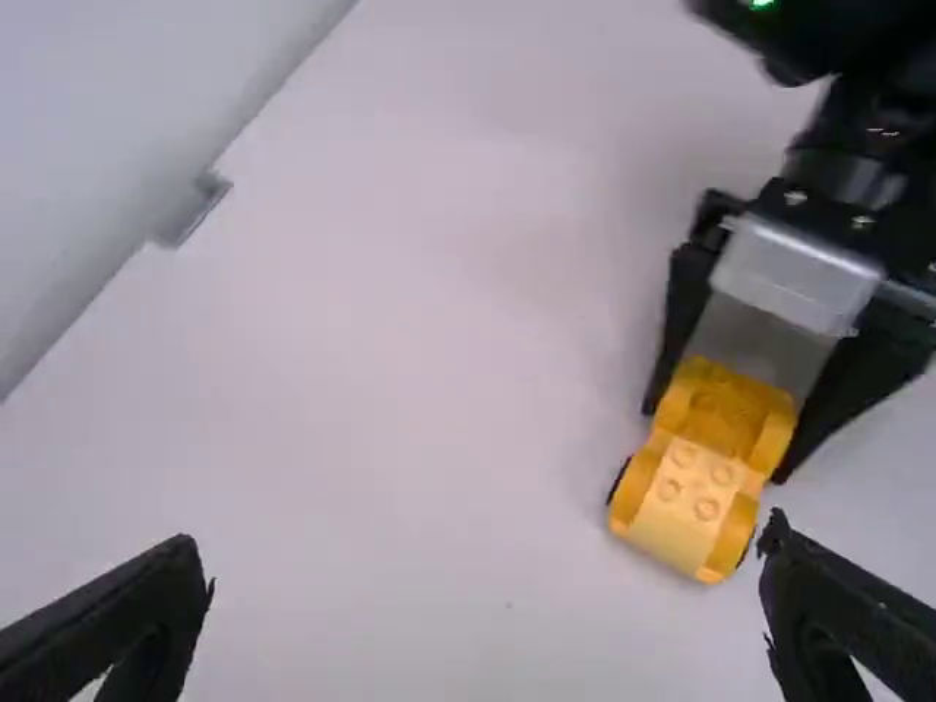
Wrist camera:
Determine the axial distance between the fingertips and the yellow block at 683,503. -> 4.5 inches
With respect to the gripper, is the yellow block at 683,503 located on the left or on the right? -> Right
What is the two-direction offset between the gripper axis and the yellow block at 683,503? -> 3.3 inches right and 3.3 inches down
